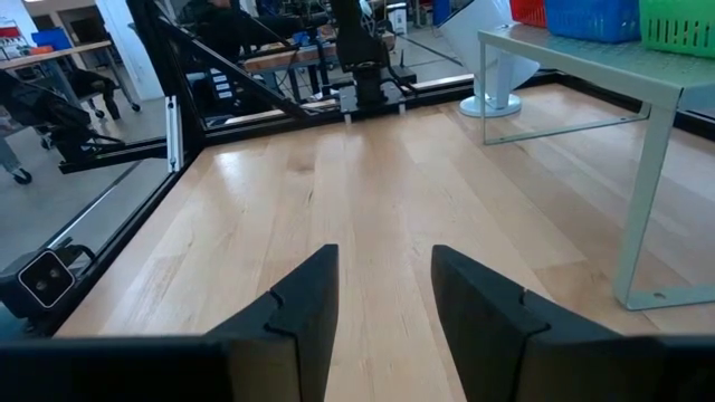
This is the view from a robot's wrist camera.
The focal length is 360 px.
Measure how far the green basket at (676, 20) is from the gripper's fingertips. (in m) 0.240
Measure how far the blue basket at (592, 20) is from the gripper's fingertips. (in m) 0.292
